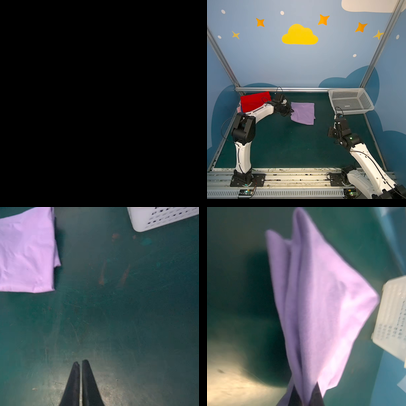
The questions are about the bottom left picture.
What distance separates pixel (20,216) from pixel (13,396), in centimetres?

41.5 centimetres.

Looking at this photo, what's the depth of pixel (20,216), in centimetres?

28.0 centimetres.

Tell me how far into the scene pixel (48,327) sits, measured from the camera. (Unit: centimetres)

25.8 centimetres.

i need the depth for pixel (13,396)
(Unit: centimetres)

23.9 centimetres.

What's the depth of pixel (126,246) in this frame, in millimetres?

273 millimetres.

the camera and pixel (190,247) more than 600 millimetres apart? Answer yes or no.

No.

